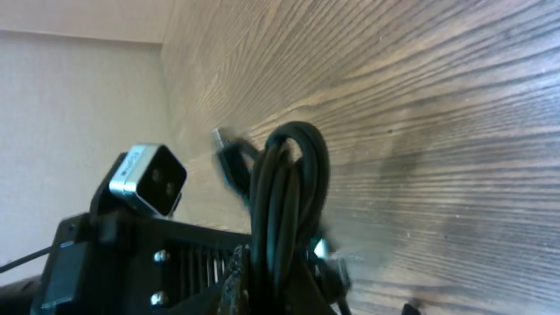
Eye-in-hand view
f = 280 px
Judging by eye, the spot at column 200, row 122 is six hundred thirty-five millimetres from the camera.
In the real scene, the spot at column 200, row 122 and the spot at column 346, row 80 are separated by four hundred fifty-seven millimetres, point to point.
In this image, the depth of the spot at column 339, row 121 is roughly two hundred fifty-seven millimetres.
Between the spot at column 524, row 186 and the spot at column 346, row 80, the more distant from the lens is the spot at column 346, row 80.
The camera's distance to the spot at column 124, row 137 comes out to eight hundred forty-five millimetres.
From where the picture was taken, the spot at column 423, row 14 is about one hundred seventy-seven millimetres away.
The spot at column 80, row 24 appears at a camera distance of seven hundred six millimetres.
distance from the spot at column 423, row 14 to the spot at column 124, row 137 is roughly eight hundred sixty-five millimetres
